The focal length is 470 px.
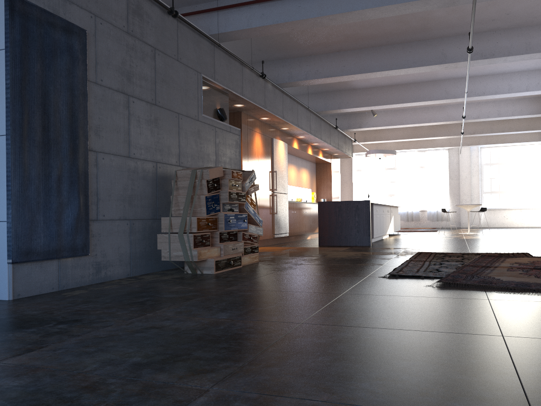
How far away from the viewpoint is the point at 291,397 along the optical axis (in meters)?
1.65

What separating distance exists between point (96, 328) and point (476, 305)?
248 centimetres

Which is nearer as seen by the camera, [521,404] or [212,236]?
[521,404]

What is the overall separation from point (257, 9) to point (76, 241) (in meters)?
4.43

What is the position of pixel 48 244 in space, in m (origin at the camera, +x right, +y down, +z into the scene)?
(-2.13, 0.28, 4.12)

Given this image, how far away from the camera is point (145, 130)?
5.51 meters

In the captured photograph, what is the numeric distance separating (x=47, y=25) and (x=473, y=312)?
13.9 ft

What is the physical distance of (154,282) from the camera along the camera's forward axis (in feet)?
15.6

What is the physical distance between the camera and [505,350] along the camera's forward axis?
2.17m

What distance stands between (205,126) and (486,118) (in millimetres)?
10150

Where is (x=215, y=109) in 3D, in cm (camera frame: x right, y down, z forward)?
(-118, -164, 737)

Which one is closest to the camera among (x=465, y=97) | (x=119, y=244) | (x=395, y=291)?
(x=395, y=291)

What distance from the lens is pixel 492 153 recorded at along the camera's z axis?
21953 mm

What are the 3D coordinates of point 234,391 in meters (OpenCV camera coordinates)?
(-0.20, 0.65, 1.71)

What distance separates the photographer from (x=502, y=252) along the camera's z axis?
738 cm

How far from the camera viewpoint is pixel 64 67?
4.31m

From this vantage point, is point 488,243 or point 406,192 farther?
point 406,192

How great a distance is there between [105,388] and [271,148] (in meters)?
9.13

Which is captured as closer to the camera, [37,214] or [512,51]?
[37,214]

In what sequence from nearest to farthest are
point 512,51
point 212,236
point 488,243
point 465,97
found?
1. point 212,236
2. point 512,51
3. point 488,243
4. point 465,97

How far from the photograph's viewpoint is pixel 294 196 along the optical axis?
14.5 meters

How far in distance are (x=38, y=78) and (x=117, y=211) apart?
1538mm

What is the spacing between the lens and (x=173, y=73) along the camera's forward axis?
6.08 m
